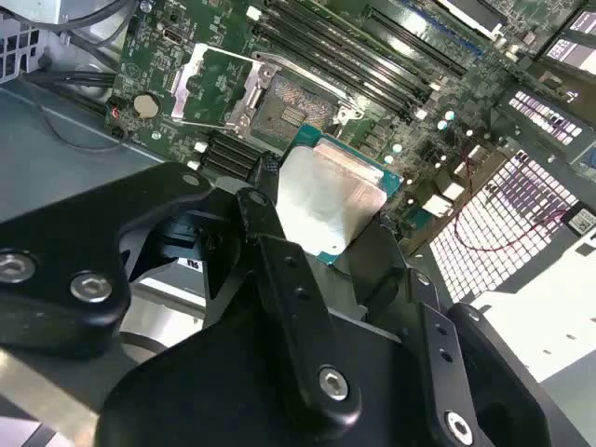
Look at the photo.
Q: What's the distance to the spot at <585, 205> from the camera position?
A: around 20.9 cm
Q: How far away from the viewer does the spot at <374, 155> sit?
A: around 33.3 cm
Q: closest to cam between the spot at <44, 146> and the spot at <44, 244>?
A: the spot at <44, 244>
Q: I'm trying to tell which is farther from the camera, the spot at <374, 51> or the spot at <287, 329>.
A: the spot at <374, 51>
